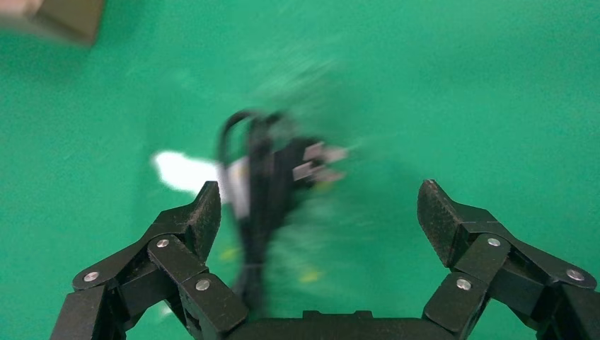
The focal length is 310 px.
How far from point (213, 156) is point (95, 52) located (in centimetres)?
13.0

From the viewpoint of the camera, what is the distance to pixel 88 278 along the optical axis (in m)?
0.092

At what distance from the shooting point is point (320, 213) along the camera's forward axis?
0.199 meters

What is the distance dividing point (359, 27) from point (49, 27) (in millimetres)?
210

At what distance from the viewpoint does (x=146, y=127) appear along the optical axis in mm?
227

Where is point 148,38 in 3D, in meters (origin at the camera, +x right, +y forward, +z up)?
(-0.113, 0.227, 0.100)

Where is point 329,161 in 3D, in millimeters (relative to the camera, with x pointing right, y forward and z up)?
(18, 197, 8)

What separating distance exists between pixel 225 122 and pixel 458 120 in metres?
0.150

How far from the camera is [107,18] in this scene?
0.235 metres

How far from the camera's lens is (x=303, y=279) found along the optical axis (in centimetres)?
20.1

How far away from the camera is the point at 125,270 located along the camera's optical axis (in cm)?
9.6

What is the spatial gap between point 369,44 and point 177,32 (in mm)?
138

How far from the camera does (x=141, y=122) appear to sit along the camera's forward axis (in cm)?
22.8

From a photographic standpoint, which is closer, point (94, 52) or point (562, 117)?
point (562, 117)

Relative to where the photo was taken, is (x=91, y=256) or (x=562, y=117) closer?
(x=562, y=117)

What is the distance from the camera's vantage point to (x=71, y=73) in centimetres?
24.2

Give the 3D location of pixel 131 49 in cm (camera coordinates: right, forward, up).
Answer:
(-12.7, 23.0, 9.4)

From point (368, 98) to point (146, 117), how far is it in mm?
161

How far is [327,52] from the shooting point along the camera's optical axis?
19.9cm

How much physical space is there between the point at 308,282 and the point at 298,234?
0.033 metres
